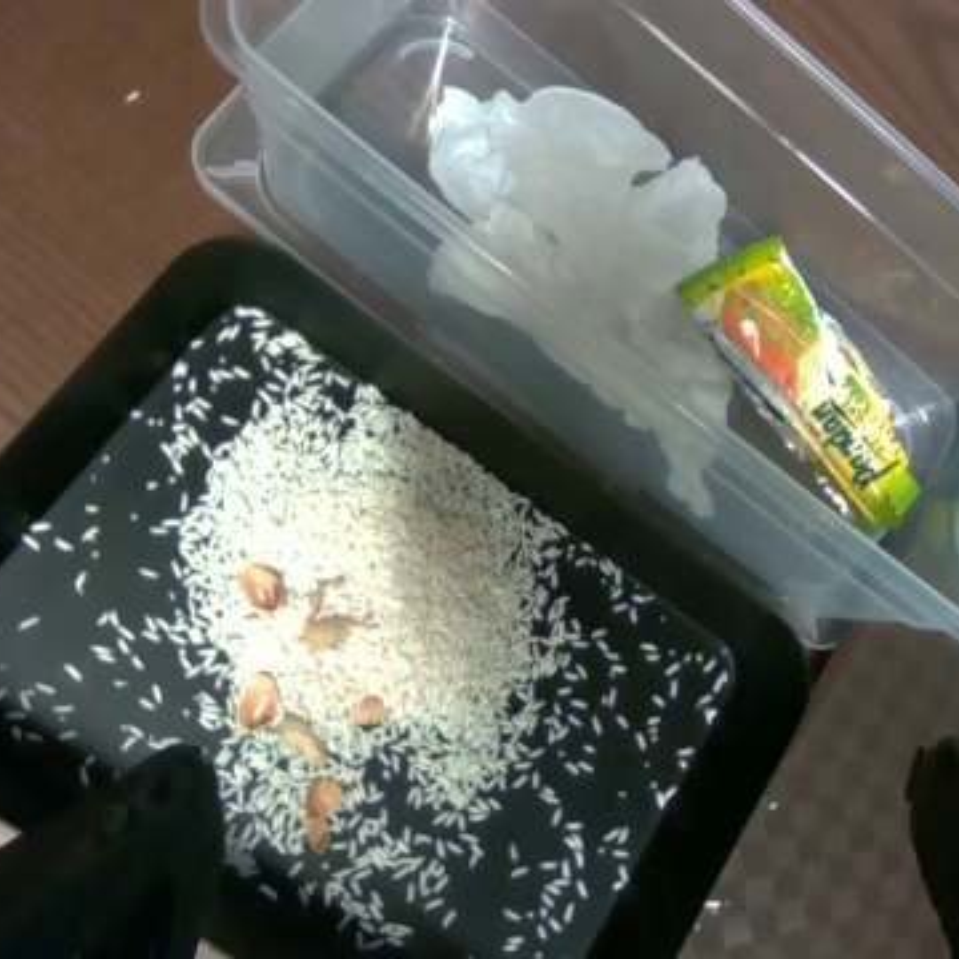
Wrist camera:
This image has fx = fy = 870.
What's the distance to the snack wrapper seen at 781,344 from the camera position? 35.8 cm.
